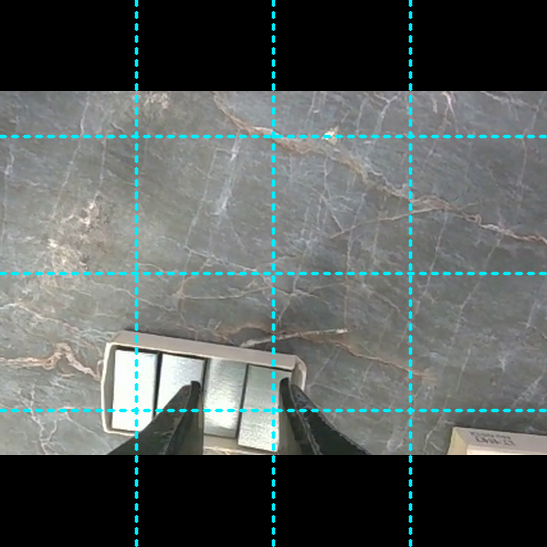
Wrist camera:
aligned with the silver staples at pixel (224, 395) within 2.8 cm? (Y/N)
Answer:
Y
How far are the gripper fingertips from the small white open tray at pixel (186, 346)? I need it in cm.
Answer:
It's 2.7 cm.
